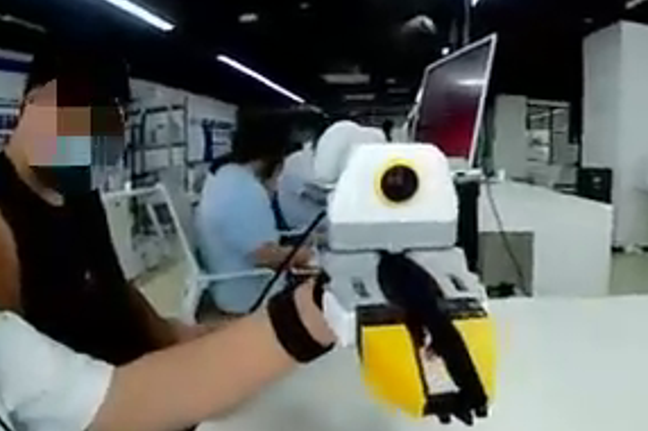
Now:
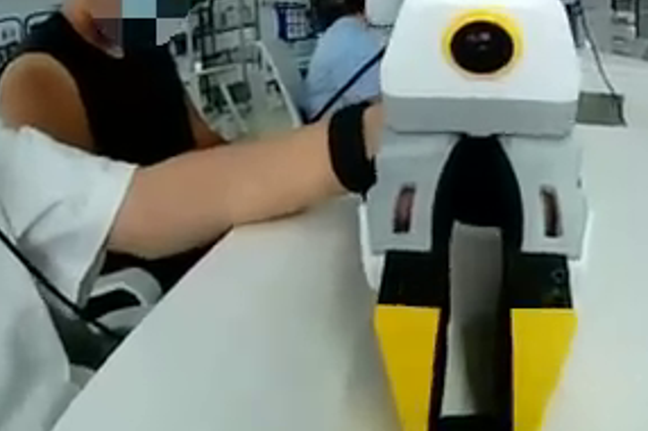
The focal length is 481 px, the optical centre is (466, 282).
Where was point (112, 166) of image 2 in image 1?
[93, 364]
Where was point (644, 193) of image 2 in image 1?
[539, 381]
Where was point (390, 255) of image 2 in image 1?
moved
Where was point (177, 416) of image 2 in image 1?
out of view
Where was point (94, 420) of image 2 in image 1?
out of view
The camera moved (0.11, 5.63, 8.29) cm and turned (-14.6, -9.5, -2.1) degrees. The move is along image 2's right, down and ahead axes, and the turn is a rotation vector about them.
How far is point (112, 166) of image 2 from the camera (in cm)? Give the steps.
Match in image 1: (93, 364)
Lens distortion: too large to triangulate
Estimated depth ≈ 27.5 cm
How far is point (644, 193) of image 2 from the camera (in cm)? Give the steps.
Match in image 1: (539, 381)
Lens distortion: too large to triangulate
Estimated depth ≈ 36.9 cm
